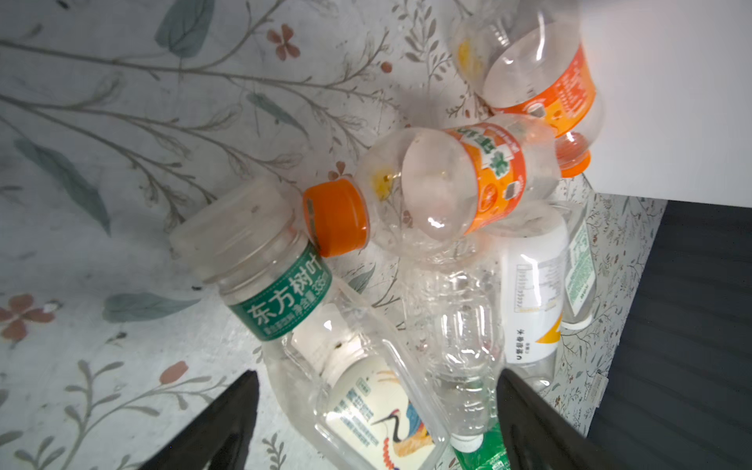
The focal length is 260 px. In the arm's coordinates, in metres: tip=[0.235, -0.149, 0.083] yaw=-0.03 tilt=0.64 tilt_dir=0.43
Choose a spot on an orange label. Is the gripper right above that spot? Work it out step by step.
Orange label: pixel (492, 147)
Going straight down, the gripper lands at: (354, 365)
Gap right in the picture: about 0.080 m
Gap up in the picture: about 0.083 m
Picture right, in the arm's axes = (cos(yaw), sin(yaw)) = (cos(-0.03), sin(-0.03)) = (1.000, -0.030)
Picture up, in the arm's axes = (-sin(yaw), cos(yaw)) = (0.030, 1.000)
Move = gap right * picture right + gap up * picture up = 0.080 * (1.000, -0.030) + 0.083 * (0.030, 1.000) = (0.082, 0.081) m
Target = tip + move = (0.235, -0.149) + (0.082, 0.081) = (0.317, -0.068) m
Length of the move = sqrt(0.082^2 + 0.081^2) = 0.115 m
Lined up (within 0.02 m)? 0.115 >= 0.02, so no
